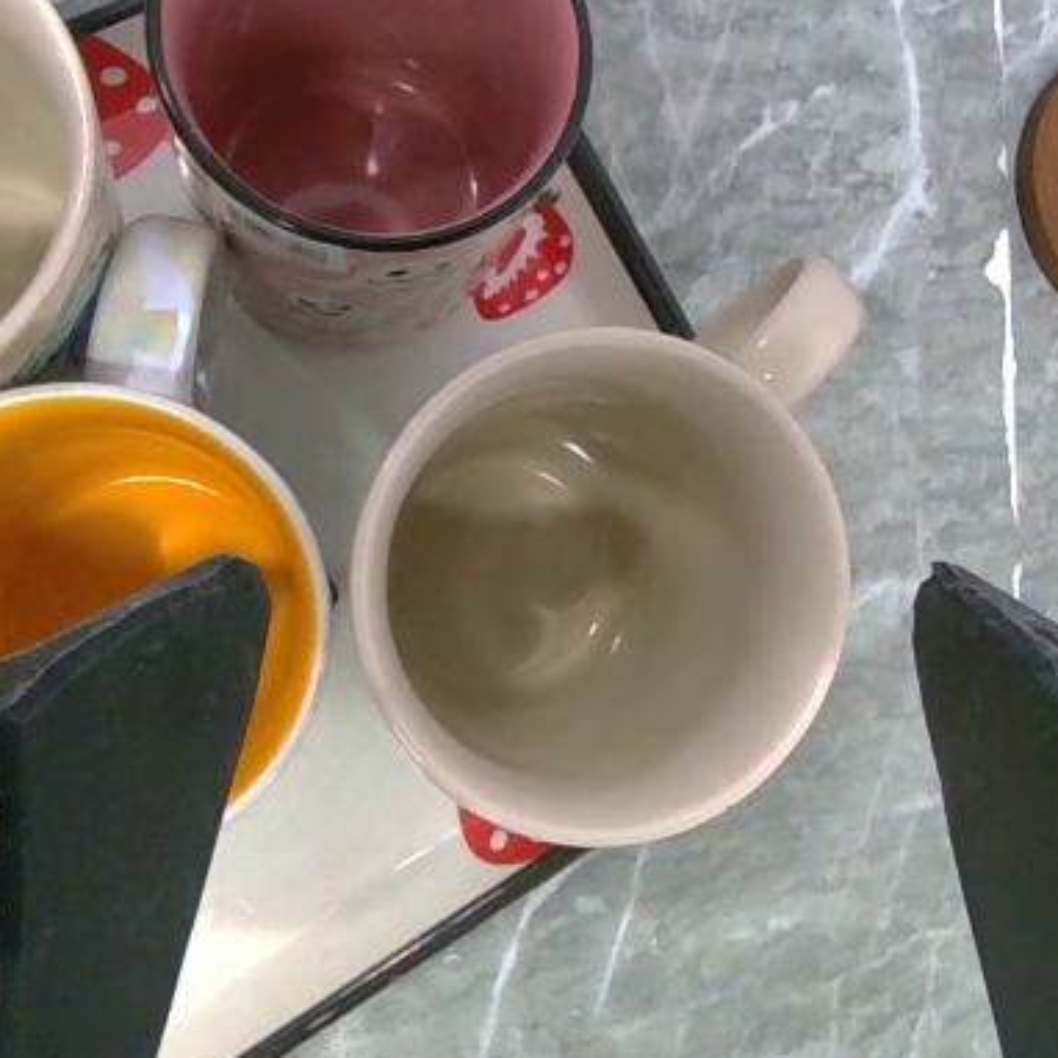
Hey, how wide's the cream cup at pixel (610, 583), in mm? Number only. 90
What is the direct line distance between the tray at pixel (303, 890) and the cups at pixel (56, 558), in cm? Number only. 11.1
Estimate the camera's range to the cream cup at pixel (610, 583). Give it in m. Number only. 0.338
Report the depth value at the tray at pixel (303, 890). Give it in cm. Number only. 32.4
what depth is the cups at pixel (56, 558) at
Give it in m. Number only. 0.307
